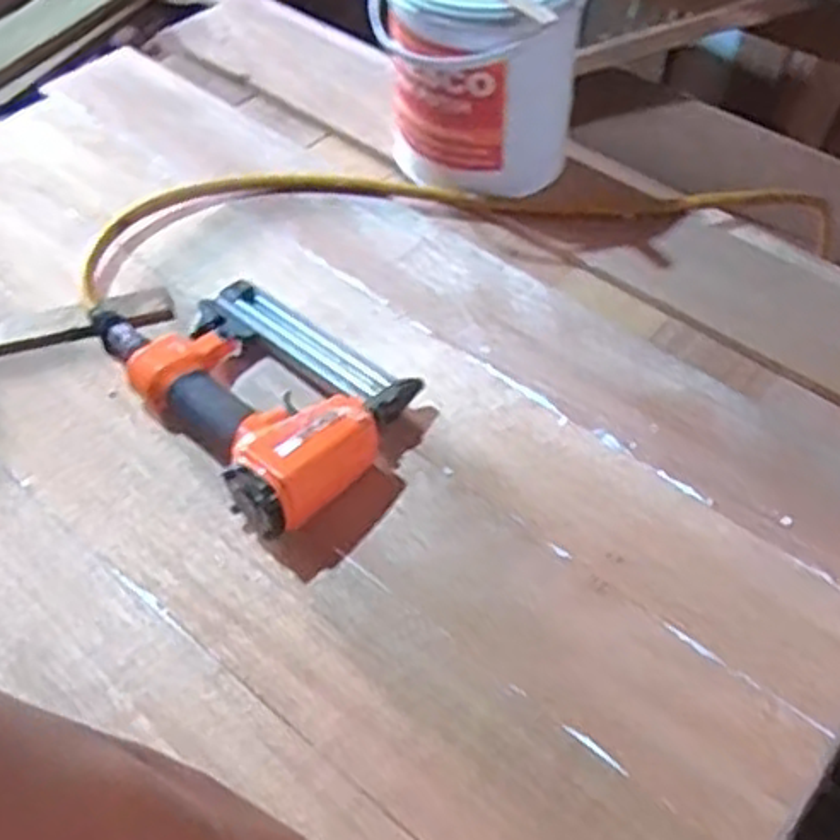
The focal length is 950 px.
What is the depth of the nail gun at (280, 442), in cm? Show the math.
Opposite edges: (96, 307), (282, 535)
Actual size ≈ 23.5 cm
Apparent size = sqrt((282 - 96)^2 + (535 - 307)^2) = 294 px
Depth = focal length * actual size / apparent size = 950 * 23.5 / 294 = 75.9 cm
